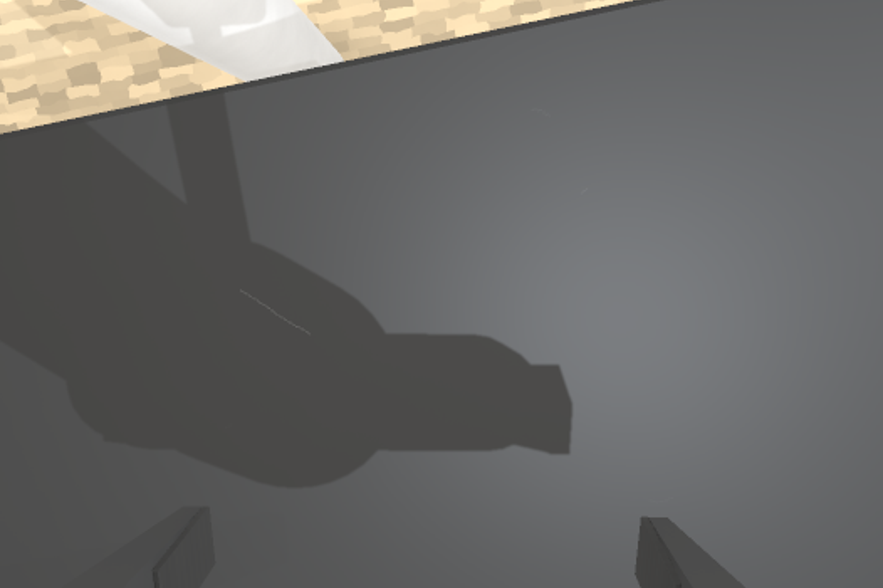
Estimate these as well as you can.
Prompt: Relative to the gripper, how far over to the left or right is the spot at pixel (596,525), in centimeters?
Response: Right 5.5cm.

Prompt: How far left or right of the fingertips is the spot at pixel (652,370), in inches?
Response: Right 2.7in.

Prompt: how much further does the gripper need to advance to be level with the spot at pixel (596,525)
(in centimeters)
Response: 5.3cm.

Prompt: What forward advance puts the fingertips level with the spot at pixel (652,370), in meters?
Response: 0.054m.

